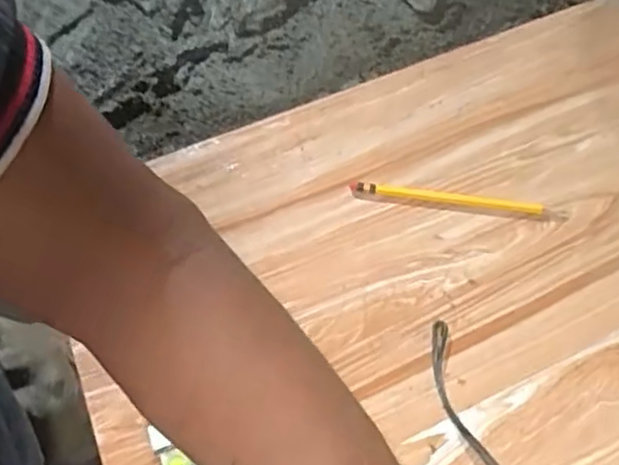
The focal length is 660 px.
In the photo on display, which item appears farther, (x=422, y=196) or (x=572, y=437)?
(x=422, y=196)

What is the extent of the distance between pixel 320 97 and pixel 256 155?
0.078 metres

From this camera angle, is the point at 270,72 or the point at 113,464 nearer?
the point at 113,464

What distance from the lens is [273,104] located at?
562 mm

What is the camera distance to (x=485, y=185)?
50.8cm

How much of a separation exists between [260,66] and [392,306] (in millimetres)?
259

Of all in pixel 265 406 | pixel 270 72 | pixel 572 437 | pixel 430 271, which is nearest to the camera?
pixel 265 406

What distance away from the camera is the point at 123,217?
9.77 inches

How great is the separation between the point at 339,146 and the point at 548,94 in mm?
183

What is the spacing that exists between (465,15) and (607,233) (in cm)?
24.7

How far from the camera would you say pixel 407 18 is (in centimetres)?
60.9

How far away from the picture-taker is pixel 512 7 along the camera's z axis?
1.987 feet

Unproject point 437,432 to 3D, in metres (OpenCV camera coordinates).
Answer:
(0.083, 0.129, 0.428)

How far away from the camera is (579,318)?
1.501 ft

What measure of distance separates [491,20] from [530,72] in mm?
78

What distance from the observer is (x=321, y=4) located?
62.7 cm

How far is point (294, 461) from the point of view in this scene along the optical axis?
0.877 feet

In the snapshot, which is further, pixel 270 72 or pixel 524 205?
pixel 270 72

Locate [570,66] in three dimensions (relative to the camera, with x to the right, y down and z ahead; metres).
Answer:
(0.222, -0.142, 0.565)

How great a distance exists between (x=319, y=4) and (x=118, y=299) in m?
0.452

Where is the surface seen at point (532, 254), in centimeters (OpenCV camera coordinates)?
(16.3, 1.6, 48.2)

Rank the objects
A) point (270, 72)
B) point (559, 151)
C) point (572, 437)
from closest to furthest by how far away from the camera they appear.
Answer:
point (572, 437) → point (559, 151) → point (270, 72)

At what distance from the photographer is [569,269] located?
0.476 metres
